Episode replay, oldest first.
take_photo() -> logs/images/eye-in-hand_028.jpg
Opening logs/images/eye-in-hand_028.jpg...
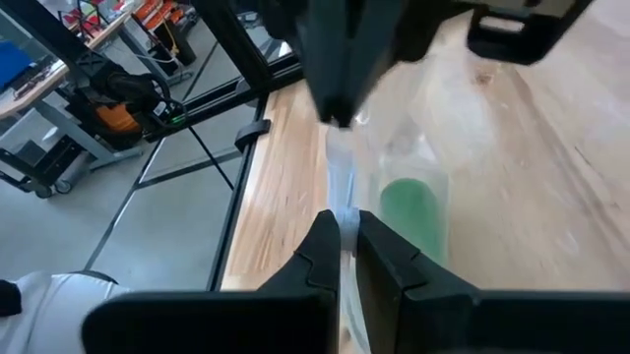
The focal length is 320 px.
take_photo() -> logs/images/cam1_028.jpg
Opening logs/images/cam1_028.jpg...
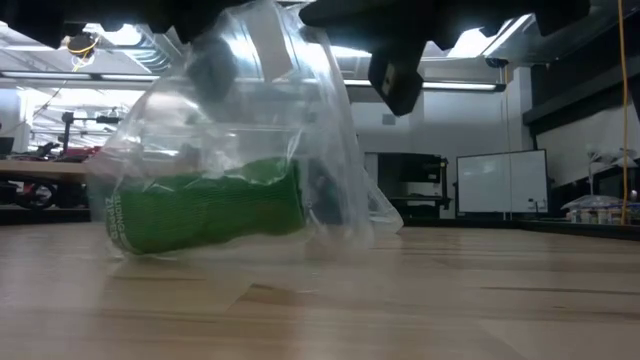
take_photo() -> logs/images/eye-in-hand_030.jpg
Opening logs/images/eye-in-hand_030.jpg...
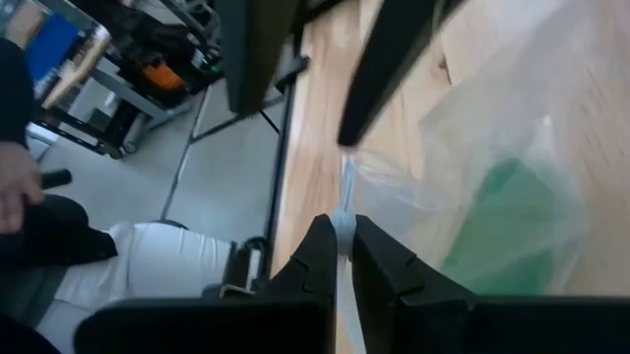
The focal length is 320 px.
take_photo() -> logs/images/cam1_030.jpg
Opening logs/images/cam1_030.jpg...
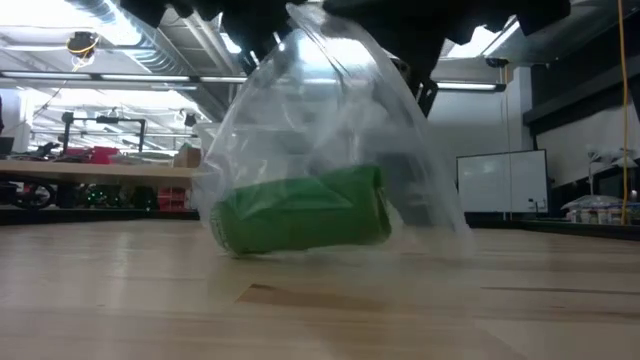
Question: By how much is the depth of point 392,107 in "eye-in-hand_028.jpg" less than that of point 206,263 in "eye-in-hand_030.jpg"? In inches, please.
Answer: 11.2 inches

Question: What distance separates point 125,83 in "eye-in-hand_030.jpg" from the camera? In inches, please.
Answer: 104.3 inches

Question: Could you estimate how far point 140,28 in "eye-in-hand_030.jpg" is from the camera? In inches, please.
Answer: 22.1 inches

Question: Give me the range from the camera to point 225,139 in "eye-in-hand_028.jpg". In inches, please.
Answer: 83.0 inches

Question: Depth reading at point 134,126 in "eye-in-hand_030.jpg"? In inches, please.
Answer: 122.3 inches

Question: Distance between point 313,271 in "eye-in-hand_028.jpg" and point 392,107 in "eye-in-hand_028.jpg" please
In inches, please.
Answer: 12.9 inches

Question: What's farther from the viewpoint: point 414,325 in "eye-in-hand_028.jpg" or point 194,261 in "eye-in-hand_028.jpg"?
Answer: point 194,261 in "eye-in-hand_028.jpg"

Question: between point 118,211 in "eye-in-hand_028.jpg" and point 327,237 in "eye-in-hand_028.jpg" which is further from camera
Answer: point 118,211 in "eye-in-hand_028.jpg"

